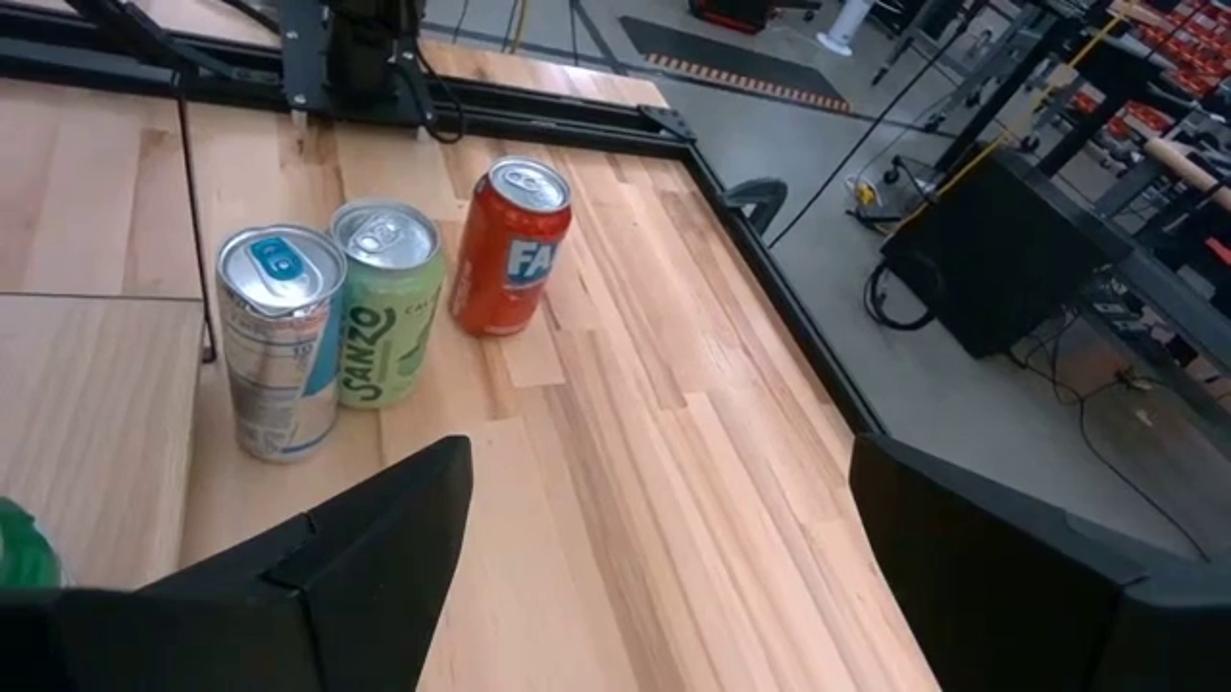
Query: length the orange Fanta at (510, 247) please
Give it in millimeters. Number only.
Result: 129
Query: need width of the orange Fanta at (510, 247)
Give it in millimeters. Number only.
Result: 65
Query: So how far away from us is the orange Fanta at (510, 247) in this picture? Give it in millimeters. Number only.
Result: 401
